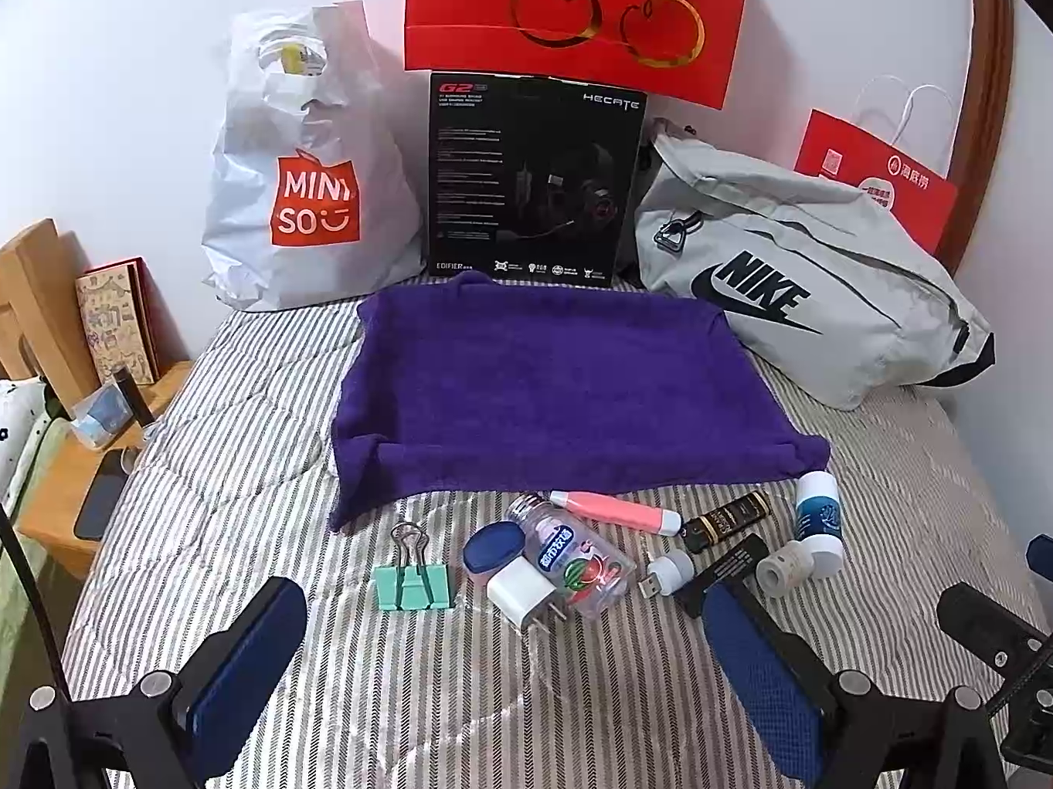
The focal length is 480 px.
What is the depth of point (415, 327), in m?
0.415
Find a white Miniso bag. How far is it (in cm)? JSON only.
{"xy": [304, 171], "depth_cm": 33.7}
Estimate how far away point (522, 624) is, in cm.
24.3
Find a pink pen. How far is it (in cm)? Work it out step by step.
Location: (613, 513)
Endpoints: (550, 497), (681, 526)
Size in the image = √((681 − 550)² + (526 − 497)²) = 134 px
Real size ≈ 8.9 cm
Distance = focal length × real size ÷ size in the image = 480 × 8.9 ÷ 134 = 31.9 cm
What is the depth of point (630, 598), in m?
0.269
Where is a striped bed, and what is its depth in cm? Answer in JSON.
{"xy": [281, 450], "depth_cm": 33.0}
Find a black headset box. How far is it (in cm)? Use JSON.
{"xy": [532, 180], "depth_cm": 42.2}
